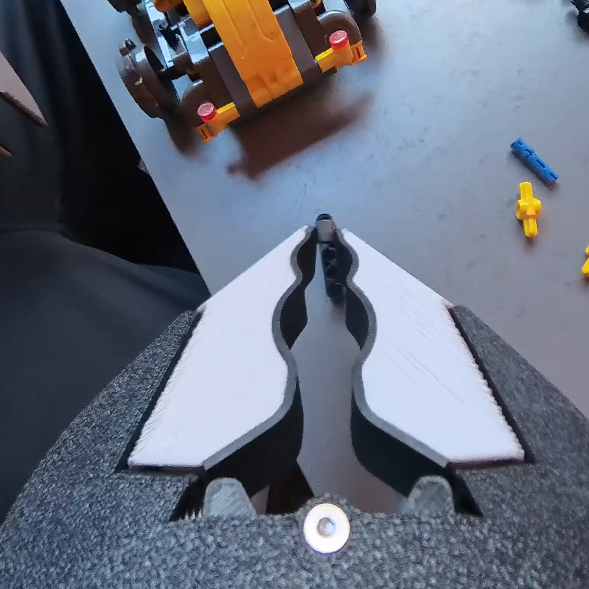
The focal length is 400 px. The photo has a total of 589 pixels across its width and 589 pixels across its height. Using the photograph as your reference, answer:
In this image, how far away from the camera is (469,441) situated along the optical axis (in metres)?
0.066

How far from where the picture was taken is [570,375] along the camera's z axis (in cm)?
14.1

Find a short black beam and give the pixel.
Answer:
[332,265]

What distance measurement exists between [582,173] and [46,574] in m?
0.199

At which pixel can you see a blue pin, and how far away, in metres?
(533, 160), 0.154 metres

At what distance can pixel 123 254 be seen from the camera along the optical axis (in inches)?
16.91

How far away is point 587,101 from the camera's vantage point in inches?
6.13

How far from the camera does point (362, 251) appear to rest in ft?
0.391

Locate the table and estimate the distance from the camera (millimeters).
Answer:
(587, 354), 140 millimeters

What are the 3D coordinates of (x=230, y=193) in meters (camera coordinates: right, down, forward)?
(-0.030, -0.052, 0.200)

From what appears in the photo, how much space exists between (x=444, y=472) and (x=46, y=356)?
291 mm

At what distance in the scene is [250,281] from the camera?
4.28 inches

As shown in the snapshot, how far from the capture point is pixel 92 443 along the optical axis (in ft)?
0.233

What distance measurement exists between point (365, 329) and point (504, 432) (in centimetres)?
4.3

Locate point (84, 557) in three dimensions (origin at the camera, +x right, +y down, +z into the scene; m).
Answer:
(-0.027, 0.034, 0.057)

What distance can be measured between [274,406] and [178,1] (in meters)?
0.201

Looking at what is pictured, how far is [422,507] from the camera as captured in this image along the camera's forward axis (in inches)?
2.25

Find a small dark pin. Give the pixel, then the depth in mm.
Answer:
[323,223], 148 mm
